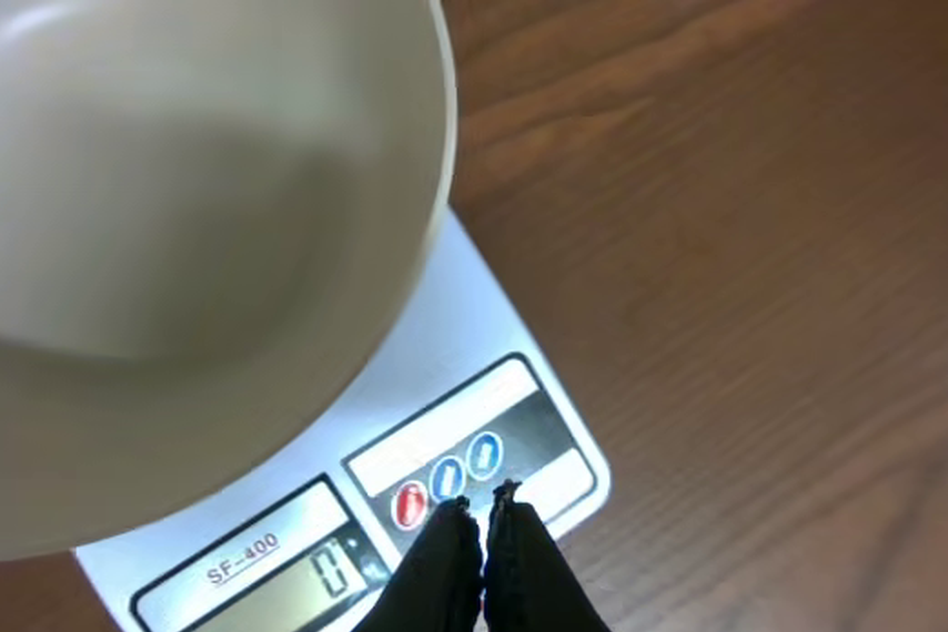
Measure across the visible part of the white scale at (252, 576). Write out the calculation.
Actual size ~ 15.1 cm
Edge pixels: (118, 623), (542, 352)
Apparent size = sqrt((542 - 118)**2 + (623 - 352)**2) = 503 px
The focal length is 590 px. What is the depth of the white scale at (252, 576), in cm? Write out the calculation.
Depth = focal length * actual size / apparent size = 590 * 15.1 / 503 = 17.7 cm
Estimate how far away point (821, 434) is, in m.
0.229
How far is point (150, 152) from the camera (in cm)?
17.5
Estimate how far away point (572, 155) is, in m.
0.229
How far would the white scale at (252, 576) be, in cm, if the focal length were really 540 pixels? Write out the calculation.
Depth = focal length * actual size / apparent size = 540 * 15.1 / 503 = 16.2 cm
